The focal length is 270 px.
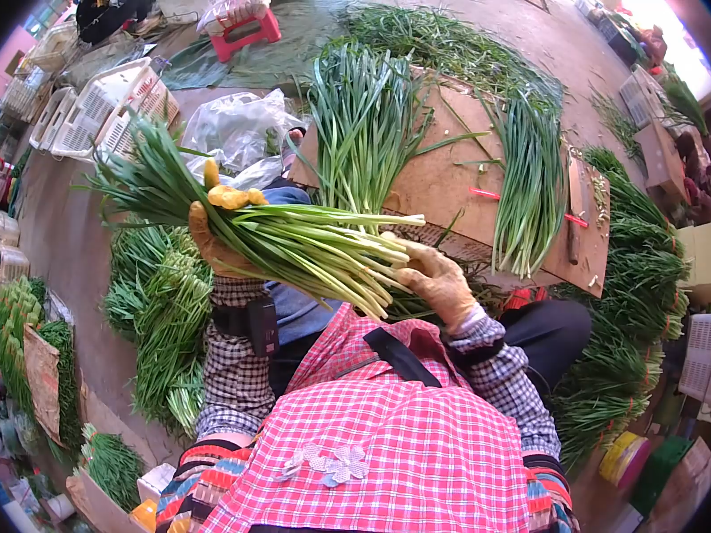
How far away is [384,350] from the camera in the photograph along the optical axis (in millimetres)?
347

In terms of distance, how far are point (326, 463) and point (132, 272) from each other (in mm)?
886

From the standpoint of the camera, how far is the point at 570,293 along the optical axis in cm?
81.5

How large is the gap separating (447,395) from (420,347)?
15.2 cm

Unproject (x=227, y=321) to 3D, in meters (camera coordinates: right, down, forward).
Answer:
(-0.160, 0.068, 0.309)

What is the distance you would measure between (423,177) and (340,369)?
1.196ft

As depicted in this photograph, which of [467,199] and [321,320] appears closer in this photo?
[321,320]

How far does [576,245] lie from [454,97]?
42.9 cm

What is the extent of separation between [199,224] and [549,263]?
62.1 centimetres

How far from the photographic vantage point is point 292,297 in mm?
413

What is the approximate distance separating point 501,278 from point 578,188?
366mm

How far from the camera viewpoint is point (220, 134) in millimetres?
934

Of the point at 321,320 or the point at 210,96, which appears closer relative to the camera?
the point at 321,320

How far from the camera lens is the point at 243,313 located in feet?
1.01

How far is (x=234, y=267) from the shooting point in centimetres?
28.8

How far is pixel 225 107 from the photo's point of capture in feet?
2.57

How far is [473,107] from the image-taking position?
0.51 metres

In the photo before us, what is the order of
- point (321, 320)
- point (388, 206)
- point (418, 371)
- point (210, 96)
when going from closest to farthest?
point (418, 371), point (321, 320), point (388, 206), point (210, 96)

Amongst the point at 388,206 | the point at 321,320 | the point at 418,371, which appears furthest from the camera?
the point at 388,206

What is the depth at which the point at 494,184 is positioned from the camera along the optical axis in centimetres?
48.3

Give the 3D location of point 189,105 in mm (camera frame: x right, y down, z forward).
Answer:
(-771, -770, 937)

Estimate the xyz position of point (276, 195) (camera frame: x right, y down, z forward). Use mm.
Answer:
(-142, -128, 466)

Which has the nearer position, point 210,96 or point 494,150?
point 494,150
